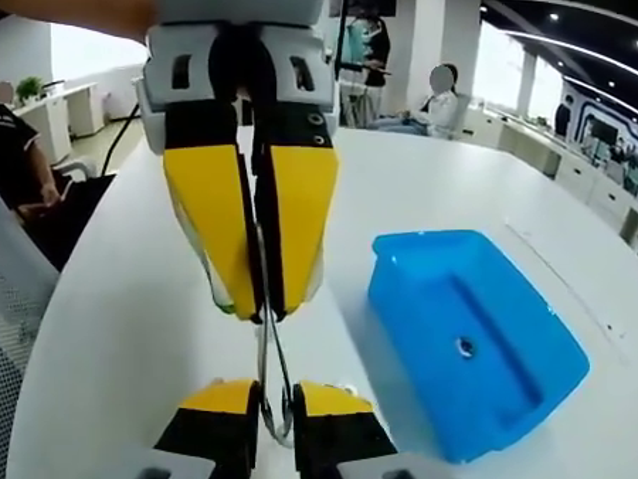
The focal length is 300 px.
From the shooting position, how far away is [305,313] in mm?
219

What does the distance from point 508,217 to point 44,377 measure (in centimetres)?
60.3

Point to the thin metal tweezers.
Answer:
(270,353)

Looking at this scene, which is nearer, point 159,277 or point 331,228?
point 159,277

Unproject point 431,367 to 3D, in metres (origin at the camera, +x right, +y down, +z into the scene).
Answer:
(0.070, 0.075, 0.160)

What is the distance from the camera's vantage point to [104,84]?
3.05 meters

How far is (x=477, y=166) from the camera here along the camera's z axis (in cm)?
64.6

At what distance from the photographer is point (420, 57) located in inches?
140.65

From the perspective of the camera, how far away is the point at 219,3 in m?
0.10

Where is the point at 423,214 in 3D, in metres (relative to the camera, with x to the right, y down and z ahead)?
(0.139, -0.033, 0.381)

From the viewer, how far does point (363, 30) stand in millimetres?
1506

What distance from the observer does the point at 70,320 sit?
0.539 feet

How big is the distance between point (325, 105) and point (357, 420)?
10.5cm

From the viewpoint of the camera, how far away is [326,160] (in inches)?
3.52

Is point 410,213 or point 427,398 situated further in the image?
point 410,213

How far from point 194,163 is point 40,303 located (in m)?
0.24

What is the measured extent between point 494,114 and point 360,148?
9.812 ft

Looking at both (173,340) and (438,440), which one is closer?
(438,440)
